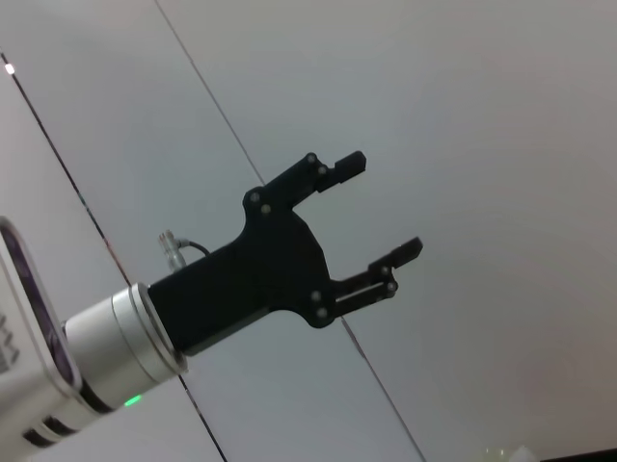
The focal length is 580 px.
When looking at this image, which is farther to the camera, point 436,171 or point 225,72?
point 225,72

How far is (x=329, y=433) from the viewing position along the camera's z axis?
2.446ft

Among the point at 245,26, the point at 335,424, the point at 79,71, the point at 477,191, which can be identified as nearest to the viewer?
the point at 477,191

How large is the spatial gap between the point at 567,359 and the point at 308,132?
325 millimetres

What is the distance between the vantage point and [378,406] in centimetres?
67.0

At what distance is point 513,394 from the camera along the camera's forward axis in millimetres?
547

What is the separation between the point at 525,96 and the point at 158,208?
1.796ft

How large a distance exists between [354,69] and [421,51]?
0.239ft

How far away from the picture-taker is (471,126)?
0.492m

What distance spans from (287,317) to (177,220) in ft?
0.719

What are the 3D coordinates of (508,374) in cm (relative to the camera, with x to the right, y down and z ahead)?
(17.9, 13.2, 54.4)

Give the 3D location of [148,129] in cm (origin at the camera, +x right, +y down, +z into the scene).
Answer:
(-22.4, -13.9, 79.1)

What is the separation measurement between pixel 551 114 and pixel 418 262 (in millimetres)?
187

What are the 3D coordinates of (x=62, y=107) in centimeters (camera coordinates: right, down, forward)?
(-39.3, -19.5, 91.6)

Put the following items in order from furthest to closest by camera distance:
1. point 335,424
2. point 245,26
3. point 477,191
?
point 335,424 > point 245,26 > point 477,191

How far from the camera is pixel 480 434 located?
1.923ft

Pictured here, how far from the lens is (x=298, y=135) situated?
2.033 feet

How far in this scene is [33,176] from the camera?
3.044ft

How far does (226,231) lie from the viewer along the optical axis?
0.754 metres

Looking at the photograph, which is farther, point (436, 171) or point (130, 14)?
point (130, 14)

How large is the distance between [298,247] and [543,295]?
0.268 meters

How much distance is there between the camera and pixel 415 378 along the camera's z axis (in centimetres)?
62.0

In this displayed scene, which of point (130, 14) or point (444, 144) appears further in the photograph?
point (130, 14)
